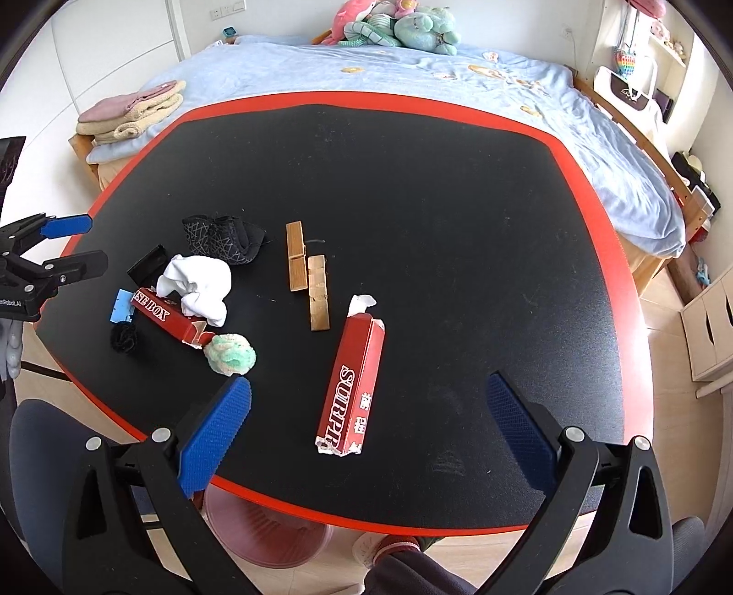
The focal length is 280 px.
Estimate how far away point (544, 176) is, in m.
0.272
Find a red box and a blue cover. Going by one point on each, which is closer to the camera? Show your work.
Red box: at (347, 408), depth ≈ 13.9 cm
Blue cover: at (535, 94), depth ≈ 66.9 cm
Compare the depths: 13.9 < 66.9
Answer: red box
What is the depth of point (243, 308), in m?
0.187
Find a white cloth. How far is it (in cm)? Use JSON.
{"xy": [202, 279], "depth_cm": 15.4}
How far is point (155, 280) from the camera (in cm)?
19.9
